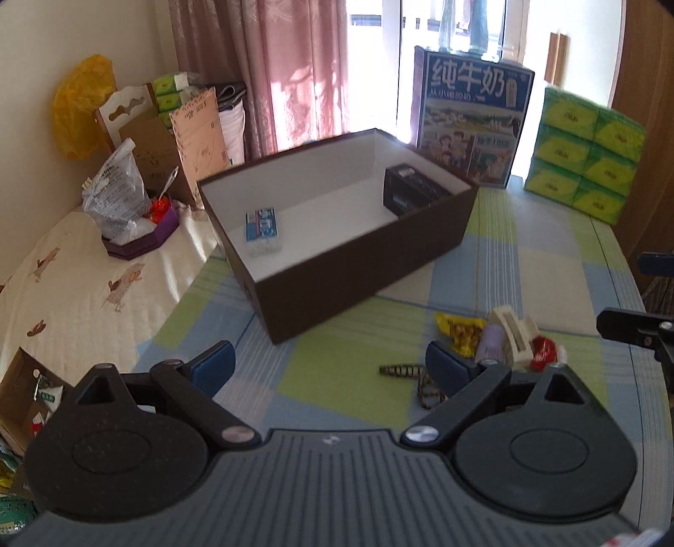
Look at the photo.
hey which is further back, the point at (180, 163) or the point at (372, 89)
the point at (372, 89)
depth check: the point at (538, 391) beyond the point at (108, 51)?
no
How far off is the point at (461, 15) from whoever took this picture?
136.3 centimetres
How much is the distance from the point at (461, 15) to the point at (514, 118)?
161.7 centimetres
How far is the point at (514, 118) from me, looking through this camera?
49.2 centimetres
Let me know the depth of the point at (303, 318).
36.7 centimetres
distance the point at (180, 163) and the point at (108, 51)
101.0 centimetres
